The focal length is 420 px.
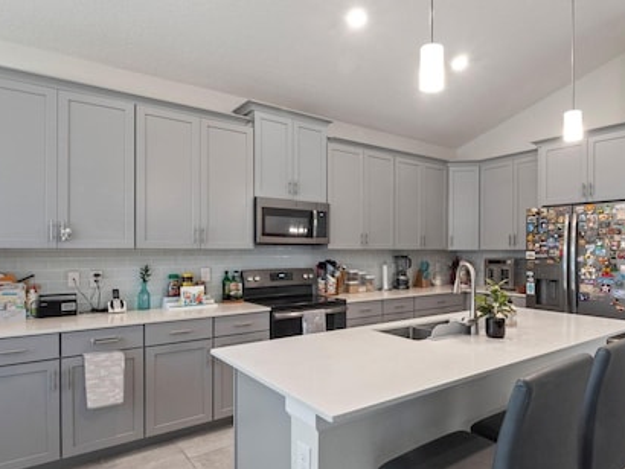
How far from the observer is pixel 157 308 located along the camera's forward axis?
141 inches

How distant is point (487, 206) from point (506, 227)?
397 mm

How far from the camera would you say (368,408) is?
1.13 m

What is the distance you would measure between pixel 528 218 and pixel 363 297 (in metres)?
1.87

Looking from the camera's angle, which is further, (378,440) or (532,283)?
(532,283)

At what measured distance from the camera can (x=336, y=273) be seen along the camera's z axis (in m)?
4.42

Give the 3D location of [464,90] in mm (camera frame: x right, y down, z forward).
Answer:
(1644, -1534, 4354)

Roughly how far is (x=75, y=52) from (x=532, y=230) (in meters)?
4.12

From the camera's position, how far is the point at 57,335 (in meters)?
2.74

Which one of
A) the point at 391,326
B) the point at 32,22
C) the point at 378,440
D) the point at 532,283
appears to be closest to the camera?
the point at 378,440

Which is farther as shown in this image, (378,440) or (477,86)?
(477,86)

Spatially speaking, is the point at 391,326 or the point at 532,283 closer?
the point at 391,326

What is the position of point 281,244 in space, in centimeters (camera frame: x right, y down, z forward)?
(-25, 10, 387)

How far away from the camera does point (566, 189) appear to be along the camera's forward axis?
3.90m

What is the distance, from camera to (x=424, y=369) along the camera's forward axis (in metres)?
1.44

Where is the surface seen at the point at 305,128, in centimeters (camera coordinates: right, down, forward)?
(-3, -98, 403)

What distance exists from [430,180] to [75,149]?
11.7ft

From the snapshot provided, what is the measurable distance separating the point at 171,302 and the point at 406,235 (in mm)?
2604

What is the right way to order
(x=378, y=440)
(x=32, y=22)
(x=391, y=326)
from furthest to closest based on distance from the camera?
(x=32, y=22) > (x=391, y=326) > (x=378, y=440)

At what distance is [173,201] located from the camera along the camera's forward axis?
11.2ft

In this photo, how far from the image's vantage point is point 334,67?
3824 mm

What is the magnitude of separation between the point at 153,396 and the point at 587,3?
445cm

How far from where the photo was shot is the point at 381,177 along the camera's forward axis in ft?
15.2
